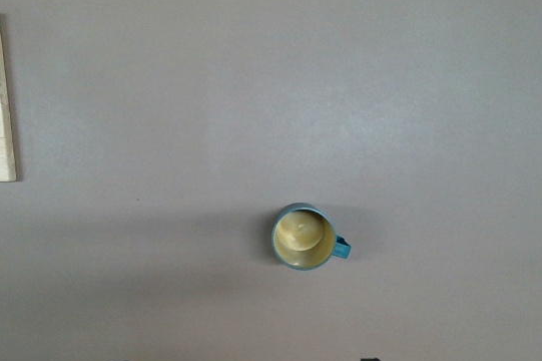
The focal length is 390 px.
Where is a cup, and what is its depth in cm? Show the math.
Location: (306, 242)
Edges: (279, 260), (330, 221)
Span in pixels = √((330 − 279)² + (260 − 221)²) = 64 px
Physical span ≈ 9.3 cm
Depth = focal length × physical span / span in pixels = 390 × 9.3 / 64 = 56.7 cm
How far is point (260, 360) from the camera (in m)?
0.62
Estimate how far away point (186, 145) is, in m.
0.57
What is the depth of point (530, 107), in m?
0.55
